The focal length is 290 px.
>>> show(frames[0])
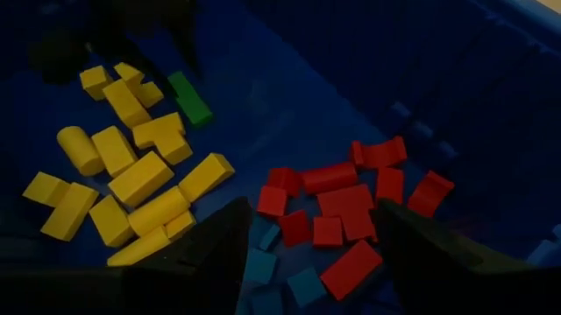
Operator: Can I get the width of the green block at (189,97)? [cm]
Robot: Best guess: 3 centimeters.
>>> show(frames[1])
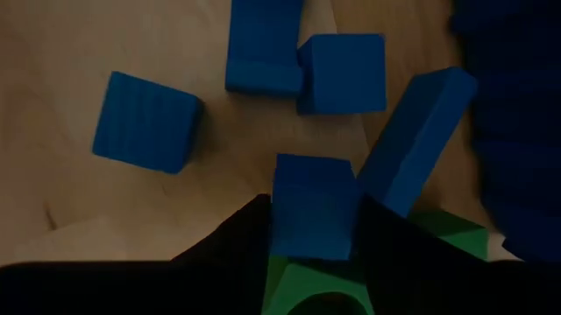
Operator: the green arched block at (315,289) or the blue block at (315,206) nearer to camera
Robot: the blue block
